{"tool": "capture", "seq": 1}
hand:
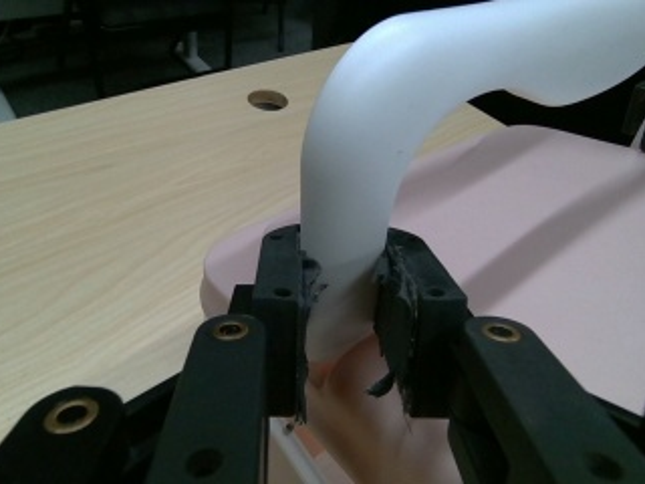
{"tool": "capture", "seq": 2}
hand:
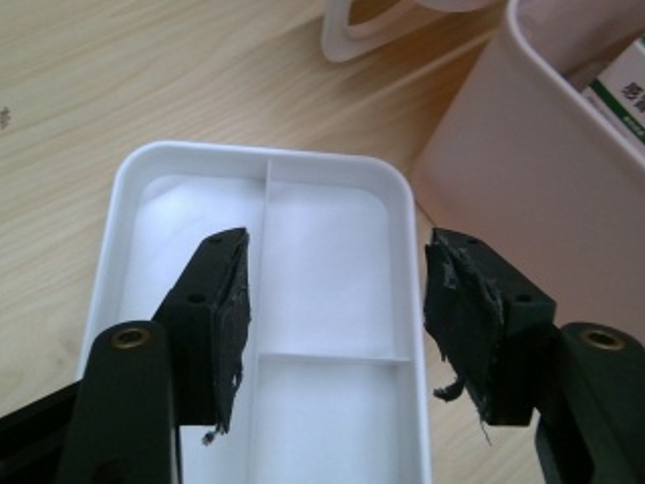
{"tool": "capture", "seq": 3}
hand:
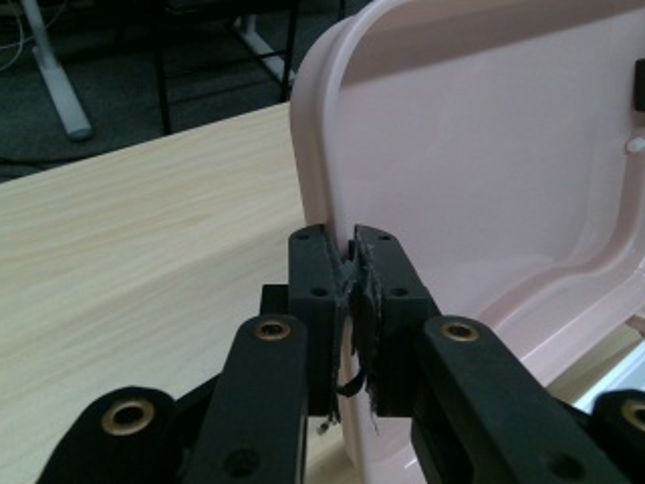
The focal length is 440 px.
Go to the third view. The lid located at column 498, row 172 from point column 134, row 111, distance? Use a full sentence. A string stretched from the lid located at column 498, row 172 to point column 134, row 111 would measure 1.431 metres.
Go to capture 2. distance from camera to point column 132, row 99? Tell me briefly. The camera depth at point column 132, row 99 is 0.269 metres.
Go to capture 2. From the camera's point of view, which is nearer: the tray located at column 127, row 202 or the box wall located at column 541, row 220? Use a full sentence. Of the tray located at column 127, row 202 and the box wall located at column 541, row 220, the shallower in depth is the box wall.
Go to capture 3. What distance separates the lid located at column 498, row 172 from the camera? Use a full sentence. The picture puts the lid located at column 498, row 172 at a depth of 0.192 metres.
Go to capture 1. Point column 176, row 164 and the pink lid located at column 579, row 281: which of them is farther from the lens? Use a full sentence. Measured from the camera, the farther of point column 176, row 164 and the pink lid located at column 579, row 281 is point column 176, row 164.
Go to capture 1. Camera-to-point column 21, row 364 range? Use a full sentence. Measured from the camera, point column 21, row 364 is 0.265 metres away.
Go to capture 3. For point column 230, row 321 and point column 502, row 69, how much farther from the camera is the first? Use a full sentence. The depth gap between point column 502, row 69 and the farther point column 230, row 321 is 0.145 metres.
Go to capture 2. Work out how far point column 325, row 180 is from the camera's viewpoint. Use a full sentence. The z-distance from the camera to point column 325, row 180 is 0.265 metres.
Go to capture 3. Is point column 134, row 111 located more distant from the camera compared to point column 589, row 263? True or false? True
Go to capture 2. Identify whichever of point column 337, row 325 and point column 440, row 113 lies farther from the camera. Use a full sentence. Between point column 337, row 325 and point column 440, row 113, the greater distance from the camera belongs to point column 440, row 113.
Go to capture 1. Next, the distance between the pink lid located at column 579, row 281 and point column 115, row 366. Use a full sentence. Measured in 3D, the distance from the pink lid located at column 579, row 281 to point column 115, row 366 is 0.262 metres.
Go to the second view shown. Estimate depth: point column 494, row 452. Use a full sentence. The distance from the camera to point column 494, row 452 is 0.226 metres.
